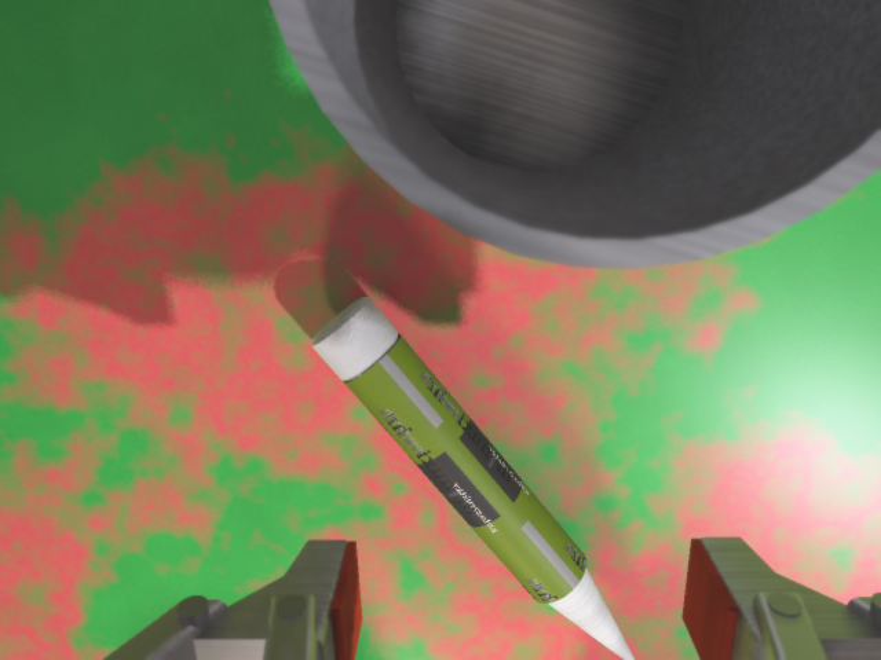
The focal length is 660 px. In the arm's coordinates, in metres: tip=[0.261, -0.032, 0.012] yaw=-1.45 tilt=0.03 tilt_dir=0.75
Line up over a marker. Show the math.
Marker: pixel (464, 465)
Where the gripper would land: (504, 422)
Error right in the picture ≈ -0.010 m
Error up in the picture ≈ -0.003 m
Picture right, in the arm's axes = (cos(yaw), sin(yaw)) = (cos(-1.45), sin(-1.45)) = (0.121, -0.993)
Picture up, in the arm's axes = (-sin(yaw), cos(yaw)) = (0.993, 0.121)
Move = error right * picture right + error up * picture up = -0.010 * (0.121, -0.993) + (-0.003) * (0.993, 0.121) = (-0.004, 0.010) m
Goal = tip + move = (0.261, -0.032) + (-0.004, 0.010) = (0.257, -0.022) m
Distance to move = sqrt((-0.004)^2 + 0.010^2) = 0.011 m
Lined up already (within 0.02 m)? 0.011 < 0.02, so yes
